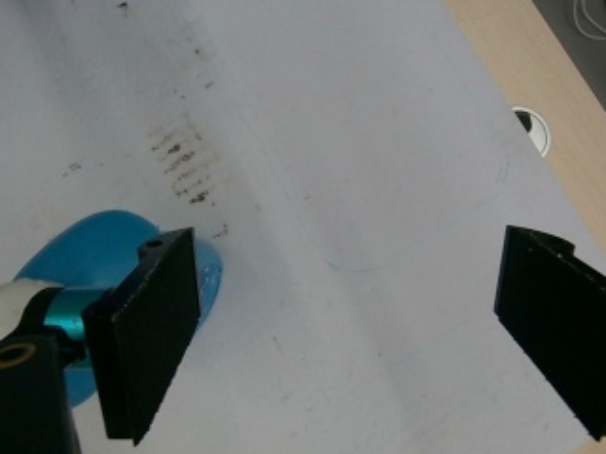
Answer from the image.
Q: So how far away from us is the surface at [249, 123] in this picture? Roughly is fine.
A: 34cm
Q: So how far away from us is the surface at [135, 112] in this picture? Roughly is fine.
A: 33cm
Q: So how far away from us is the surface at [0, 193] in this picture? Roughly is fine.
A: 32cm
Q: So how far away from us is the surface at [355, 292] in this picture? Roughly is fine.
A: 32cm
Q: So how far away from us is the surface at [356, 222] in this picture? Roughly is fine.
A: 33cm
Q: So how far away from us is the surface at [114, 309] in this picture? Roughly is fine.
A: 7cm
